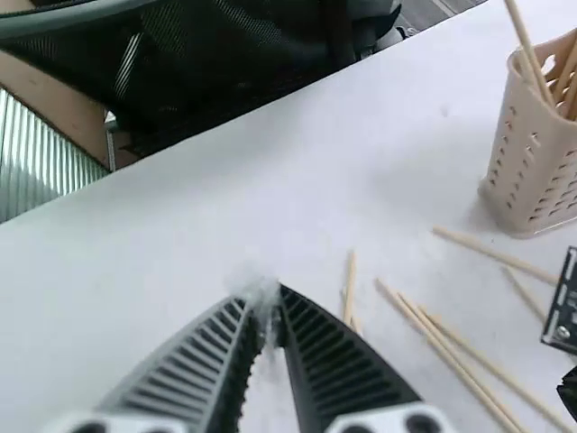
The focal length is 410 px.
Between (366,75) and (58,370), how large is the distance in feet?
1.616

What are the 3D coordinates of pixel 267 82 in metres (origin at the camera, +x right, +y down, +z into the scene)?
(-0.038, -0.228, 0.691)

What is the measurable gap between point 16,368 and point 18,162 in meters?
0.715

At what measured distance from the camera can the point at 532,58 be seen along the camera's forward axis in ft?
0.833

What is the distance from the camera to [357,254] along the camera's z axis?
402mm

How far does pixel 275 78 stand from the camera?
27.01 inches

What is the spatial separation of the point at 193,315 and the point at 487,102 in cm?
39.0

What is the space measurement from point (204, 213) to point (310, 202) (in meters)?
0.130

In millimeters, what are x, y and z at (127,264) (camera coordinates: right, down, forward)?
(-189, 56, 477)

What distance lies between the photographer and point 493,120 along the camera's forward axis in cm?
43.5

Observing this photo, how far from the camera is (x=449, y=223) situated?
39.2 centimetres

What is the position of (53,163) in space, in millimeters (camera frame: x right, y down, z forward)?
(-644, -145, 1116)

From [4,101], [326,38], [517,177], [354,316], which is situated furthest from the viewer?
[4,101]

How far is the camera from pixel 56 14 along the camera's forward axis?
40.8cm

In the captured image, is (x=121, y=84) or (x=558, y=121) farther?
(x=121, y=84)

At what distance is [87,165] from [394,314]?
1158 millimetres

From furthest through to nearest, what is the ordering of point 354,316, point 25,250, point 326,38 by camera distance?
point 326,38
point 25,250
point 354,316

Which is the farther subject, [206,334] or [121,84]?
[121,84]

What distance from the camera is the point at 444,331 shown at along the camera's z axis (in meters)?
0.345

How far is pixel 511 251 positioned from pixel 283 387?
0.770 ft

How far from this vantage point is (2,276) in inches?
20.57

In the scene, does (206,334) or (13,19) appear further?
(13,19)

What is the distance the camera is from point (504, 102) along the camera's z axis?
0.985 feet
